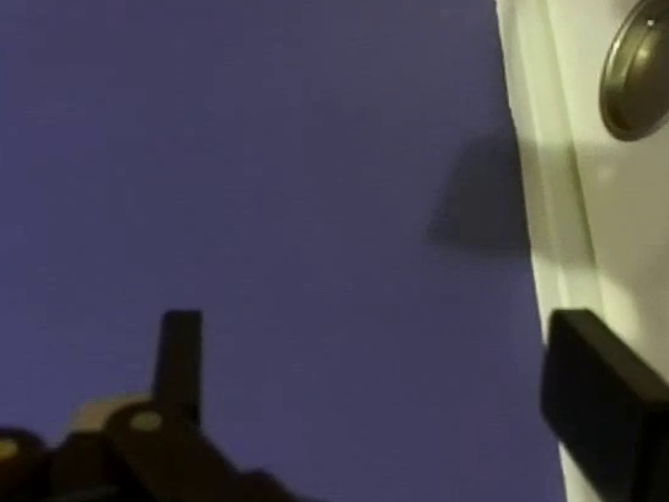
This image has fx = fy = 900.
Input: I need to know: is the spot at pixel column 536, row 322 nearer the camera than the spot at pixel column 337, row 501 is? Return a boolean.
Output: False
Input: I need to know: is the spot at pixel column 3, row 126 nearer the camera than the spot at pixel column 296, row 101 is? Return a boolean.
Output: True
Input: So how far away from us is the spot at pixel column 335, row 196 in this picture?
Output: 0.34 m.
Input: How far into the scene is the spot at pixel column 466, row 469, counting from the camera?
Output: 0.30 m.
Input: From the viewpoint of this shot, is the spot at pixel column 499, row 430 under 0.1 m away? Return a boolean.
Output: False
Input: How far are the spot at pixel column 536, row 322 and the spot at pixel column 3, row 126 from each other?
Output: 0.20 m.
